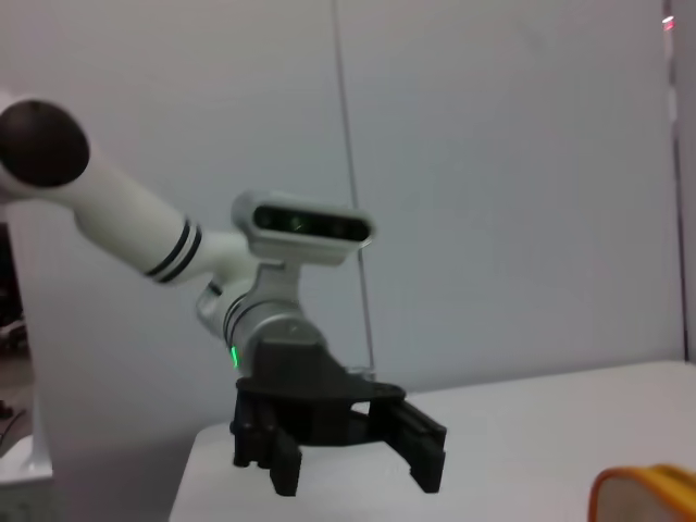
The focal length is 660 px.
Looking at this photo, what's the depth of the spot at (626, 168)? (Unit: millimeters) 841 mm.
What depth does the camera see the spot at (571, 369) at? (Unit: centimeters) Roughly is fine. 87 cm.
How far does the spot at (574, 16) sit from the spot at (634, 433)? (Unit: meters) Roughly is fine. 0.49 m.
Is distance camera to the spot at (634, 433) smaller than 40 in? Yes.
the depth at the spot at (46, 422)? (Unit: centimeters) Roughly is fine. 78 cm.
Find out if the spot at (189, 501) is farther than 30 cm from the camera Yes.
